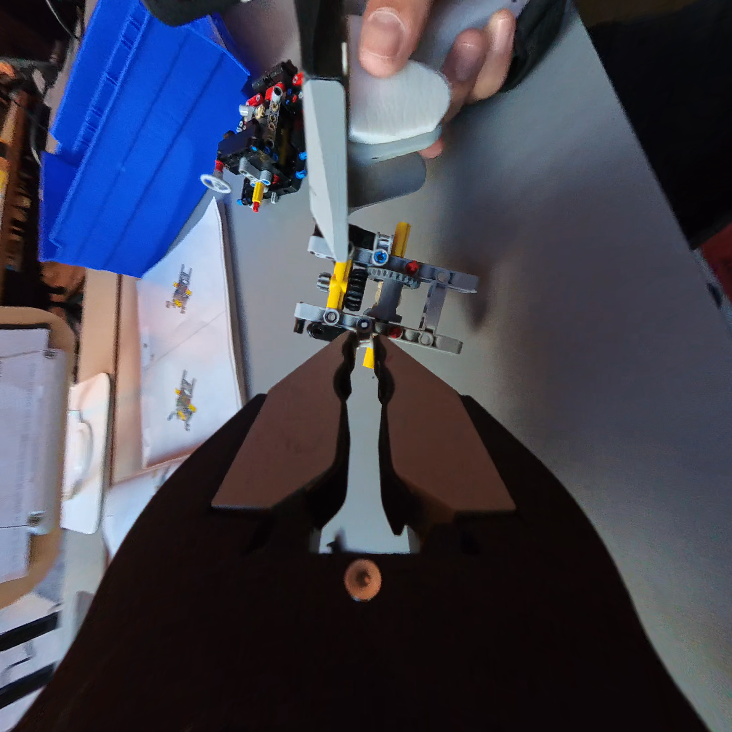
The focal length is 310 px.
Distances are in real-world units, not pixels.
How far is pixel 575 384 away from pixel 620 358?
0.020 m

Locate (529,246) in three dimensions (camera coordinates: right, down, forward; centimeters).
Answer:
(8.4, -6.1, 15.7)

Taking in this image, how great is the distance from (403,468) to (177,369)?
34.1 cm

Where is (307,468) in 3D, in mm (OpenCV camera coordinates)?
(-14, 24, 72)

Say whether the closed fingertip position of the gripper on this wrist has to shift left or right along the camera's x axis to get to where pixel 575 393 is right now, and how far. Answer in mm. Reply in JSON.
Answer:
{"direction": "right", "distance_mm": 95}

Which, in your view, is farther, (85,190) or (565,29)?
(85,190)

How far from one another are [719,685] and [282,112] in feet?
1.291

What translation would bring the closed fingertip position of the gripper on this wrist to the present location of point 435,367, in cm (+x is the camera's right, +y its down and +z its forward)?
(4.0, 1.6, 2.6)

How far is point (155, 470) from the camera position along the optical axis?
283 mm

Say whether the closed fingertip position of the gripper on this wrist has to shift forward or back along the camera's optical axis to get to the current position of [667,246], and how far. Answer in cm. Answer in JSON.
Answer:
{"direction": "back", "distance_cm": 2.5}

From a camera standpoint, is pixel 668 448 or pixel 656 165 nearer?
pixel 668 448

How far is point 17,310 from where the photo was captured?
0.395 m

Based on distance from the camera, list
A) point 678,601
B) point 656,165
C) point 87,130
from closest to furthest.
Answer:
point 678,601
point 656,165
point 87,130

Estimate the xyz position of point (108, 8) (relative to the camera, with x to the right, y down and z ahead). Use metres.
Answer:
(-0.286, -0.398, 0.342)

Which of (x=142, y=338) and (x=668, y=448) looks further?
(x=142, y=338)

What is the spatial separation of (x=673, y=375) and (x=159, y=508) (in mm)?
177

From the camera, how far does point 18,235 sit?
1416 mm

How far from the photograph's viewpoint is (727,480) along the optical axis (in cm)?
11.0

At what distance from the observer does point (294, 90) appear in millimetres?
245

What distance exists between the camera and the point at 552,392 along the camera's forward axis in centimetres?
14.4

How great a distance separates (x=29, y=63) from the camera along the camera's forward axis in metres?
0.541

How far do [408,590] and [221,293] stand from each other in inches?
12.46

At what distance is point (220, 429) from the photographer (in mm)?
83

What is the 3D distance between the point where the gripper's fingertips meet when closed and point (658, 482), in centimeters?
13.4

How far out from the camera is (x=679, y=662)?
0.365ft

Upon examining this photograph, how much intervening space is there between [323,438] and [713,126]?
12.63 inches

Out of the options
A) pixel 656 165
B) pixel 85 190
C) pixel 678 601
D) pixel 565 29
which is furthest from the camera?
pixel 85 190
